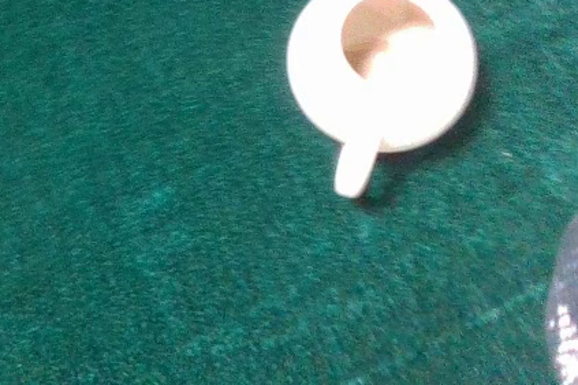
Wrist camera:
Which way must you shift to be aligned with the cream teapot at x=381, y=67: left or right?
right
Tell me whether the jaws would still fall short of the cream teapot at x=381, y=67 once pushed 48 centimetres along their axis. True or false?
false
